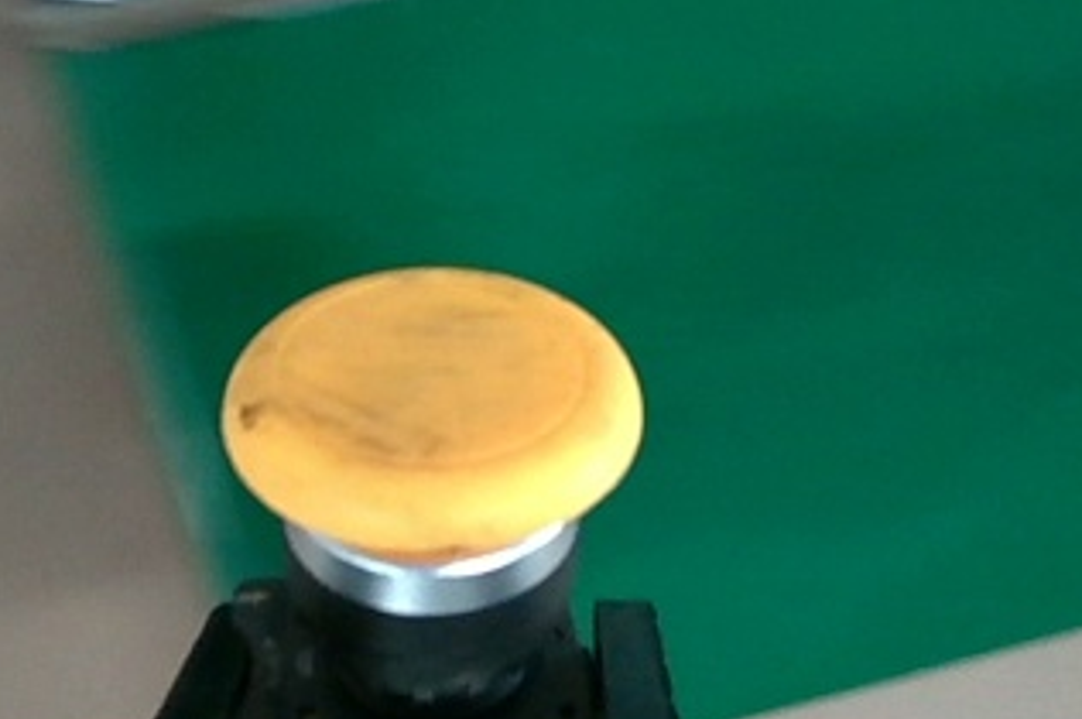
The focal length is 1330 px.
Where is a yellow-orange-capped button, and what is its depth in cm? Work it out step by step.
Pixel: (426, 415)
Edge pixels: (224, 414), (642, 414)
Span in the image = 642 - 224 = 418 px
Physical span ~ 3.9 cm
Depth = focal length * physical span / span in the image = 1330 * 3.9 / 418 = 12.4 cm
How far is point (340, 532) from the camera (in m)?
0.116
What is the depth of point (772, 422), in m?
0.227
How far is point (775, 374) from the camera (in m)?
0.225
